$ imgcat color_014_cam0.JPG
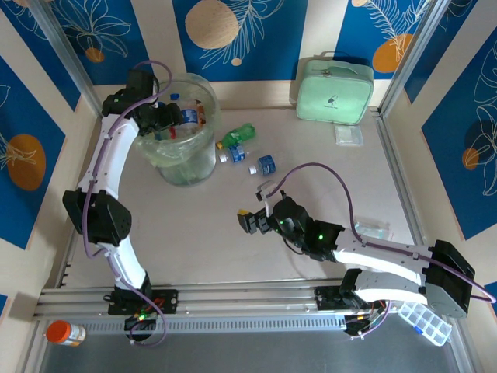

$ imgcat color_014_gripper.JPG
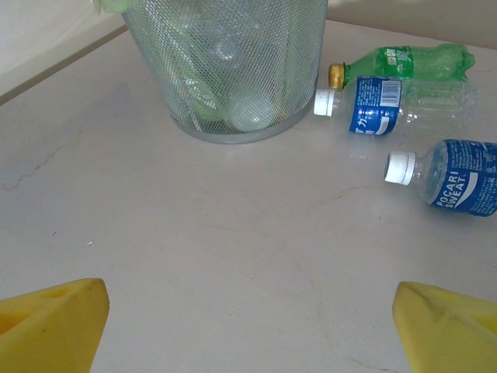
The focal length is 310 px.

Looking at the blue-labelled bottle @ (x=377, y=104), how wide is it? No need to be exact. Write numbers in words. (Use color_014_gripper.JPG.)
Fifty-three millimetres
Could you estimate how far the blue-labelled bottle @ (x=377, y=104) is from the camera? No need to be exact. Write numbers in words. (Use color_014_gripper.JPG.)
Three hundred seventeen millimetres
